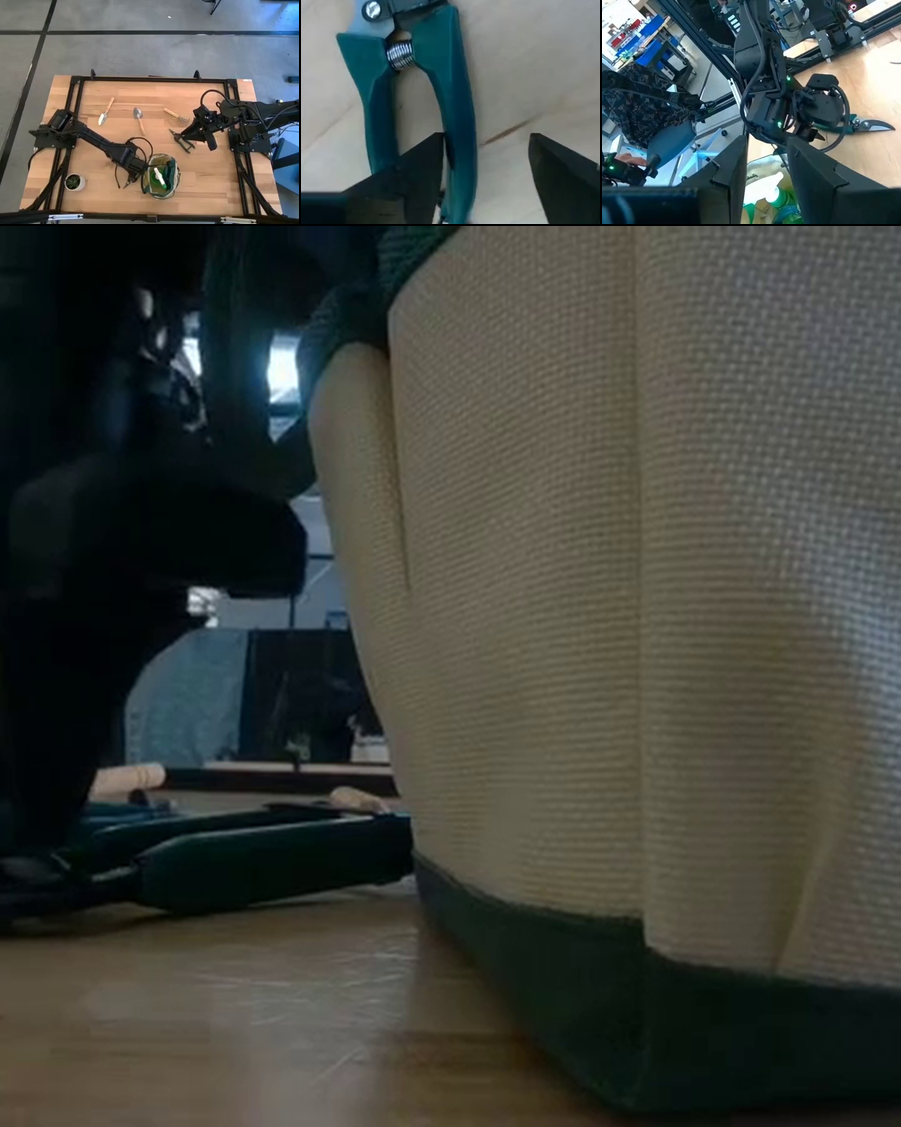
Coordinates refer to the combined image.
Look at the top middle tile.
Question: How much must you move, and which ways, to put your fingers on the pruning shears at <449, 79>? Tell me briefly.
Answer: Move the gripper 1.5 cm to the left, 2.9 cm up and 0.2 cm back.

